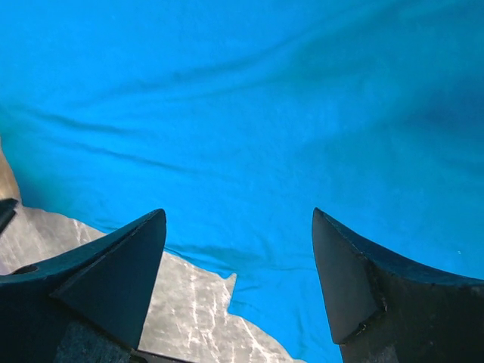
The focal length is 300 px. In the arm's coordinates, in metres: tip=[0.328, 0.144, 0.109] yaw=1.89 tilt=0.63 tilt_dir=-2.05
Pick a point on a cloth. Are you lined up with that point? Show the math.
Cloth: pixel (237, 116)
Spot straight below the gripper: (300, 156)
Offset right in the image ≈ -0.053 m
Offset up in the image ≈ 0.025 m
Image right, in the arm's axes = (cos(yaw), sin(yaw)) = (cos(1.89), sin(1.89)) = (-0.314, 0.949)
Image up, in the arm's axes = (-sin(yaw), cos(yaw)) = (-0.949, -0.314)
Move = offset right × image right + offset up × image up = -0.053 × (-0.314, 0.949) + 0.025 × (-0.949, -0.314) = (-0.007, -0.058) m
Target = tip + move = (0.328, 0.144) + (-0.007, -0.058) = (0.321, 0.086) m
Length of the move = √((-0.007)² + (-0.058)²) = 0.058 m
Lined up (within 0.02 m)? 0.058 ≥ 0.02, so no
